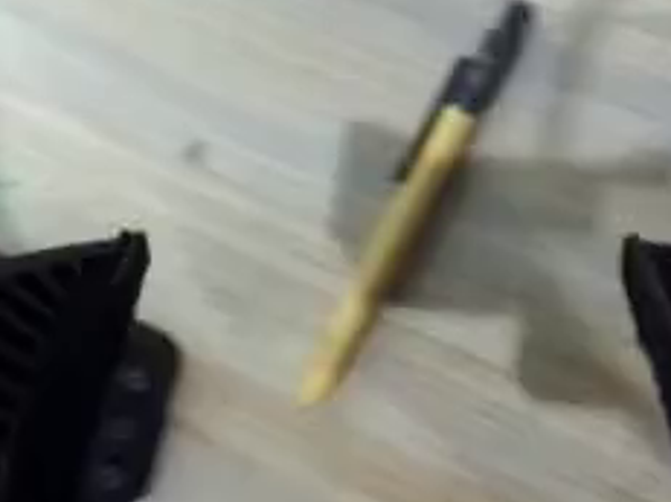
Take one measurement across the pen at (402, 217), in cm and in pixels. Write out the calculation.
Physical span ≈ 14.7 cm
Edge pixels: (303, 404), (519, 0)
Span in the image = √((519 − 303)² + (404 − 0)²) = 458 px
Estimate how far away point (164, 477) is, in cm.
38.0
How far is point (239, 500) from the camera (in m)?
0.371
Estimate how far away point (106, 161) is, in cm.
36.3
